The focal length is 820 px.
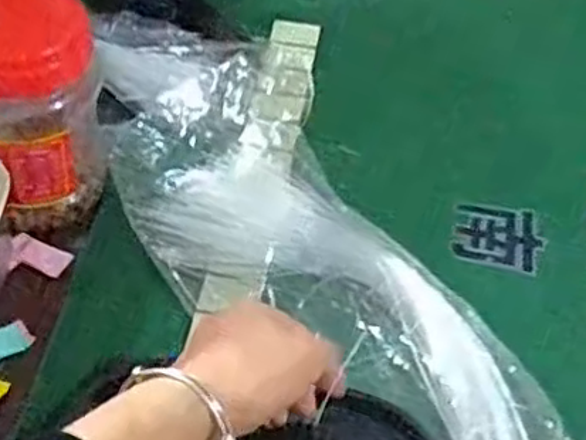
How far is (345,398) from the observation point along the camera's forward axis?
1.523 feet

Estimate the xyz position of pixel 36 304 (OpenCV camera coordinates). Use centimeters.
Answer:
(-16.3, 5.3, 50.2)

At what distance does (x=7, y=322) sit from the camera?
489mm

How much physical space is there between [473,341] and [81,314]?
0.23 metres

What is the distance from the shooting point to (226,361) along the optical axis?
0.35 meters

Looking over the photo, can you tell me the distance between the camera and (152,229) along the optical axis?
0.55 m

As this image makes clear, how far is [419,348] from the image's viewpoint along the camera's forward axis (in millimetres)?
497

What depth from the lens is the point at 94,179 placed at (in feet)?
1.81

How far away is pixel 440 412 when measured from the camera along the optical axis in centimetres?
47.3

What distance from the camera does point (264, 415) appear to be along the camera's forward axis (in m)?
0.35

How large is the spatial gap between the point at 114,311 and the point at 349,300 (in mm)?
144

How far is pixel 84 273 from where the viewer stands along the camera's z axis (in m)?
0.52

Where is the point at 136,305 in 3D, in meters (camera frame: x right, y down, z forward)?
(-0.100, 0.054, 0.511)

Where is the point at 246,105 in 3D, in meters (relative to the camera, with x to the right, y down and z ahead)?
(-0.038, -0.077, 0.603)
